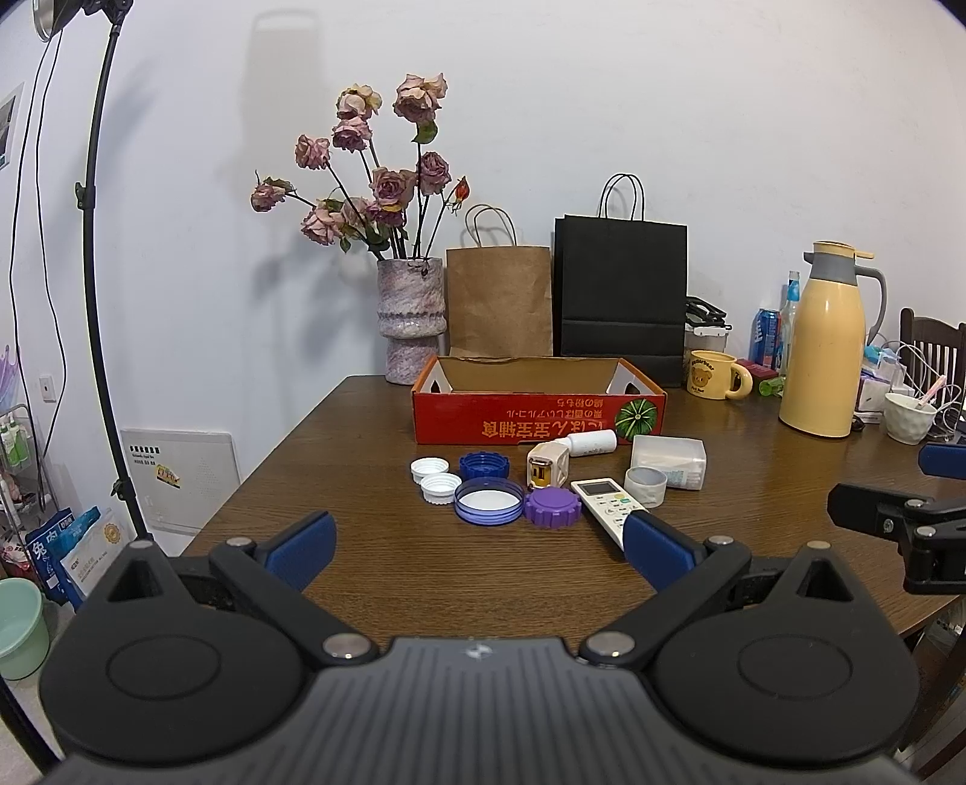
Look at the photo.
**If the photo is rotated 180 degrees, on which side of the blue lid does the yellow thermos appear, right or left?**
left

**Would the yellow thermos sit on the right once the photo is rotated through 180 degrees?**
no

